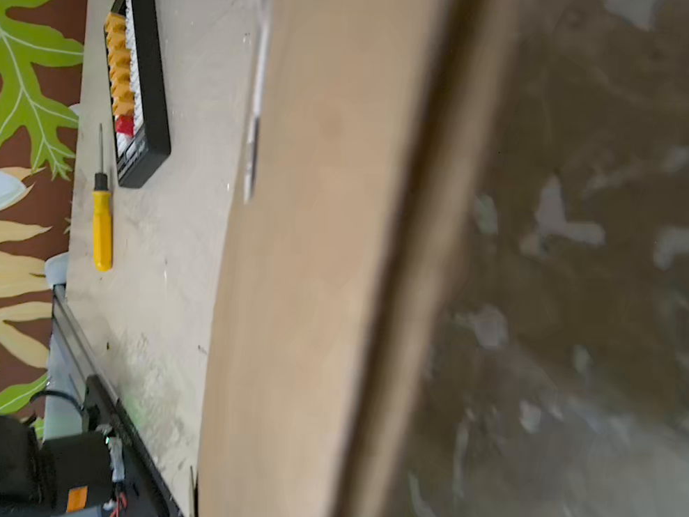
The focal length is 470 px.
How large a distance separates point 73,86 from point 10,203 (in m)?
0.160

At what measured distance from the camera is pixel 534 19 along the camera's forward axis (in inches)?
6.49

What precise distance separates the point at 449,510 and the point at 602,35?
0.145 m

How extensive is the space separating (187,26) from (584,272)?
0.921ft

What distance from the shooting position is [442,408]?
7.08 inches

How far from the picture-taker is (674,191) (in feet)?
0.463

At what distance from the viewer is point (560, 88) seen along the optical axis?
159 millimetres

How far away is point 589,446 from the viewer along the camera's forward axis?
0.150 meters

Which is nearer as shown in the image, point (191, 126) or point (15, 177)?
point (191, 126)

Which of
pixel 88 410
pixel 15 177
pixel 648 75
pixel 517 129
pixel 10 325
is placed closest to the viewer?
pixel 648 75

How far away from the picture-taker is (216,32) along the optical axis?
286 mm

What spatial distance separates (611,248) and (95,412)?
0.442 meters

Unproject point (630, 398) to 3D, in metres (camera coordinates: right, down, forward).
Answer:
(0.072, 0.035, 0.144)

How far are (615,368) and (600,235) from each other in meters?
0.034

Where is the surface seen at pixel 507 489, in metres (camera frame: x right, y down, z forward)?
(0.050, 0.070, 0.164)

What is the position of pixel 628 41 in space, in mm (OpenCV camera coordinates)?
(70, -52, 149)

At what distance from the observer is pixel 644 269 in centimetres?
14.4

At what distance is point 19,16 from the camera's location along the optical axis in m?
0.478

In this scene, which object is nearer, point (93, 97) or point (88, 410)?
point (88, 410)

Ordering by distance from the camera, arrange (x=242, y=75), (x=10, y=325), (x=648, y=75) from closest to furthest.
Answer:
(x=648, y=75) < (x=242, y=75) < (x=10, y=325)

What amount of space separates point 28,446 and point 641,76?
411 mm

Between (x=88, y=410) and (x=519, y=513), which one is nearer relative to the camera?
(x=519, y=513)

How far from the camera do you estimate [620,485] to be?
145 millimetres
